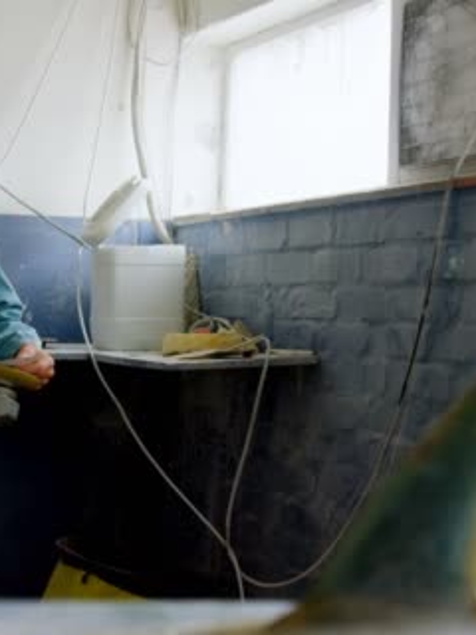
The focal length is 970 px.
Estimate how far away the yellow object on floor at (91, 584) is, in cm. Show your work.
Endpoints: (42, 597), (143, 598)
True size ≈ 29.5 cm
Apparent size = √((143 - 42)² + (598 - 597)²) = 101 px
Depth = focal length × true size / apparent size = 970 × 29.5 / 101 = 283.3 cm
